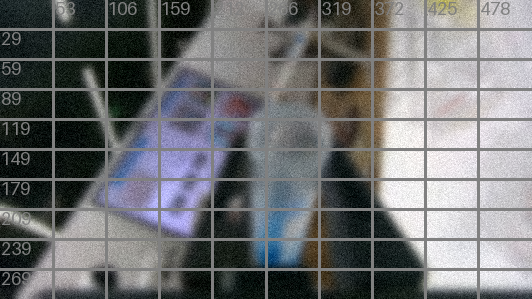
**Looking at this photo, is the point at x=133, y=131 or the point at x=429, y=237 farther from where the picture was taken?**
point at x=133, y=131

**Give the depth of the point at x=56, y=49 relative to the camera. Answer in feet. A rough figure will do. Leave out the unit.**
10

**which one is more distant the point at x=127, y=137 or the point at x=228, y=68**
point at x=228, y=68

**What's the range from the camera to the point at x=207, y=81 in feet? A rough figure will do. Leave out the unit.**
11

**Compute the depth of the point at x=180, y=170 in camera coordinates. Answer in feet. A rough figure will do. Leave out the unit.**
9

